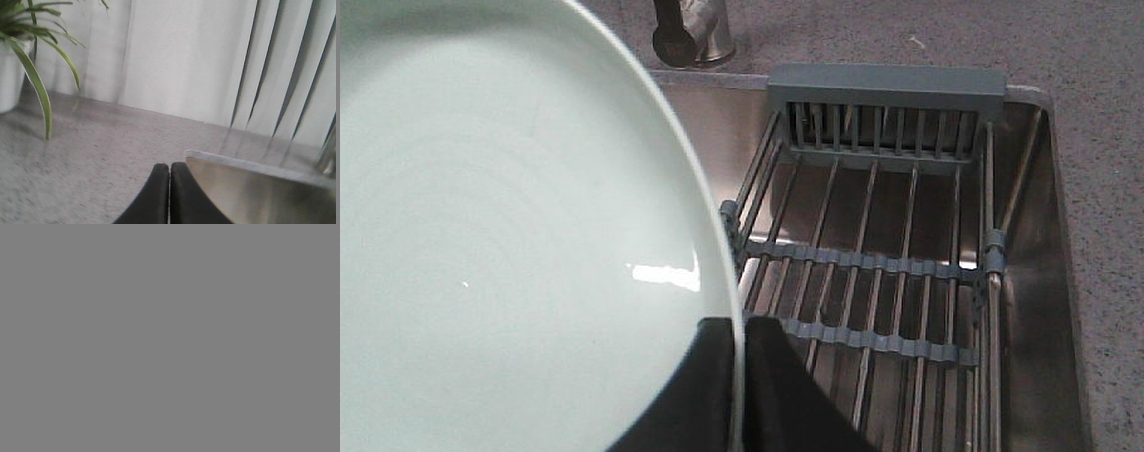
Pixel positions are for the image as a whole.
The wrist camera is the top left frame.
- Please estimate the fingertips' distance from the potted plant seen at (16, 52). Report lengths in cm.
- 36.9 centimetres from the fingertips.
